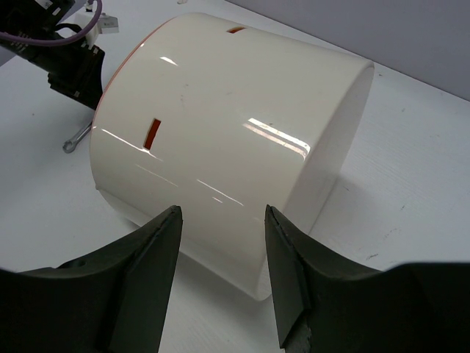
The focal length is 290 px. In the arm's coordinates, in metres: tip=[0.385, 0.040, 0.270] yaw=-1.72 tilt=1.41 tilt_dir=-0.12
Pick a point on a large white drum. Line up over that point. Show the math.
Large white drum: pixel (235, 126)
Where the gripper would land: (238, 241)
Offset right in the image ≈ 0.003 m
Offset up in the image ≈ 0.064 m
Image right, in the arm's axes = (cos(yaw), sin(yaw)) = (cos(-1.72), sin(-1.72)) = (-0.149, -0.989)
Image up, in the arm's axes = (-sin(yaw), cos(yaw)) = (0.989, -0.149)
Move = offset right · image right + offset up · image up = 0.003 · (-0.149, -0.989) + 0.064 · (0.989, -0.149) = (0.063, -0.013) m
Target = tip + move = (0.385, 0.040) + (0.063, -0.013) = (0.448, 0.027) m
Distance to move = √(0.063² + (-0.013)²) = 0.064 m
Lined up to begin with (within 0.02 m)? 0.064 ≥ 0.02, so no
